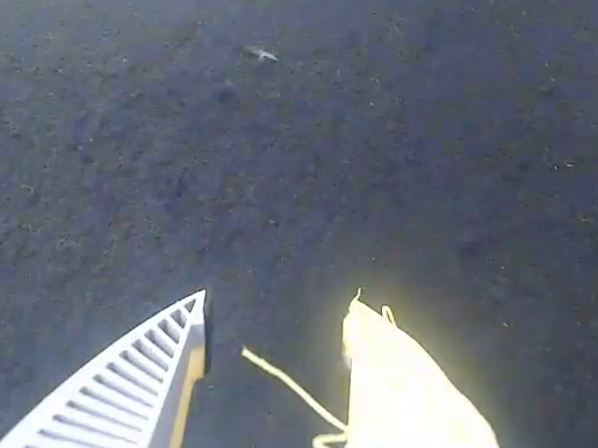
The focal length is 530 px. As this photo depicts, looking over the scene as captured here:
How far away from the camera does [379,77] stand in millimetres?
264

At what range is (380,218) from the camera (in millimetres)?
221

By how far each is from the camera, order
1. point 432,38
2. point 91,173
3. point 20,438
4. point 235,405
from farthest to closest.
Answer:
point 432,38, point 91,173, point 235,405, point 20,438

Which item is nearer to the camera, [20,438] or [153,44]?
[20,438]

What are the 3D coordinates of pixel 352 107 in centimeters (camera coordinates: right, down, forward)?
(2.5, -5.6, 25.3)

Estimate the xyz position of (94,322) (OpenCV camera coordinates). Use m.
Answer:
(-0.075, 0.036, 0.192)

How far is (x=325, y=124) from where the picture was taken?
246 millimetres

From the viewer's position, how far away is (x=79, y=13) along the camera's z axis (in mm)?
281

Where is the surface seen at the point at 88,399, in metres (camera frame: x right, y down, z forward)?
(-0.036, 0.030, 0.090)

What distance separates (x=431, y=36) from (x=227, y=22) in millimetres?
109

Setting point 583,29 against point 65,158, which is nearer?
point 65,158

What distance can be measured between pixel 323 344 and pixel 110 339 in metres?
0.077

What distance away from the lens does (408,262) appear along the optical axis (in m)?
0.211

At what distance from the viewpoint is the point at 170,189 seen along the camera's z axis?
0.223m

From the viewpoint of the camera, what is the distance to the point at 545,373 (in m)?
0.192

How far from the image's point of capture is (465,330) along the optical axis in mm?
198

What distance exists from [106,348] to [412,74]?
0.623 feet

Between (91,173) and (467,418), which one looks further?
(91,173)

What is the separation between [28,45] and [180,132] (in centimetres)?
10.4

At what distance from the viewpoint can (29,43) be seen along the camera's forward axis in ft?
0.877

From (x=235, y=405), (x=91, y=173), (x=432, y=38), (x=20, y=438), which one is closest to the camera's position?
(x=20, y=438)

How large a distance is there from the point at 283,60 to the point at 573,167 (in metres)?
0.142

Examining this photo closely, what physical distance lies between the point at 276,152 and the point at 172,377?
6.00 inches
